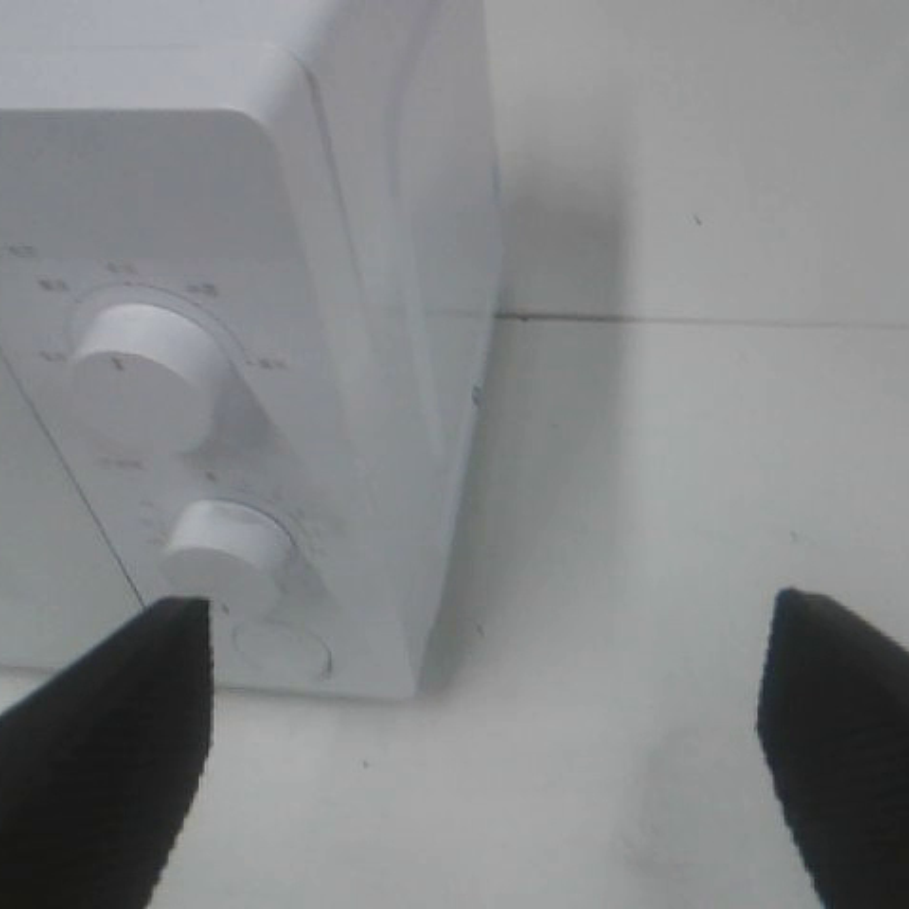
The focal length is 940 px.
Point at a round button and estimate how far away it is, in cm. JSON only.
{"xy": [152, 374], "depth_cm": 23.4}
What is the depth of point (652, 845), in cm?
33.5
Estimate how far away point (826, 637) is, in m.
0.10
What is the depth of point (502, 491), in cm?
45.7
